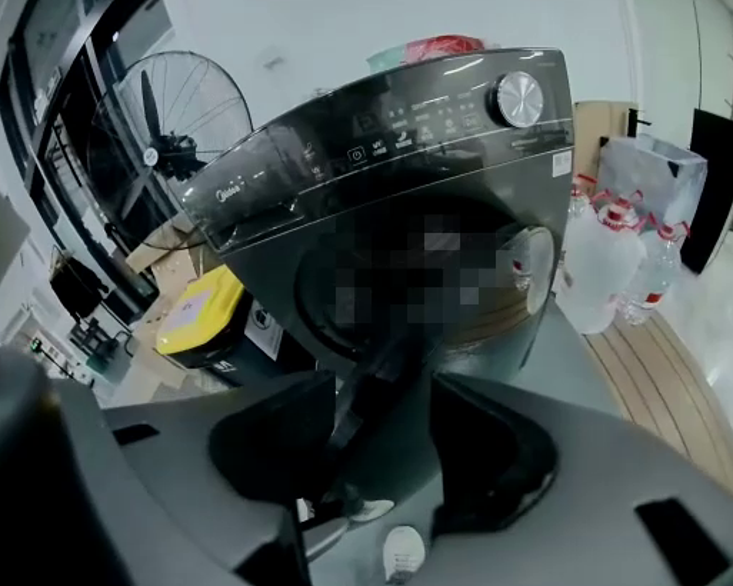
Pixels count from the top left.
Estimate depth: the spot at column 315, row 236.
=> 28.8 centimeters.
The dark washing machine near column 410, row 142 is how far from the camera?
=> 19.5 centimeters.
The spot at column 553, row 370 further away than the spot at column 377, row 155? (Y/N)
=> Y.
From this vantage point, how far off is the spot at column 256, row 183?
=> 24.0 centimeters.
How far away does the spot at column 559, row 333 sit from the point where this was shot?
=> 67.8 centimeters.
